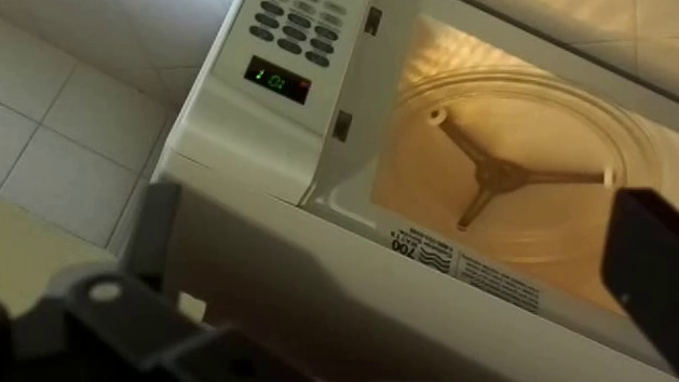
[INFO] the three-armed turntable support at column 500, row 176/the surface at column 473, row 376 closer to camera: the surface at column 473, row 376
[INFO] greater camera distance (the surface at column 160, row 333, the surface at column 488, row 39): the surface at column 488, row 39
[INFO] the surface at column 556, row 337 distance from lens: 492 millimetres
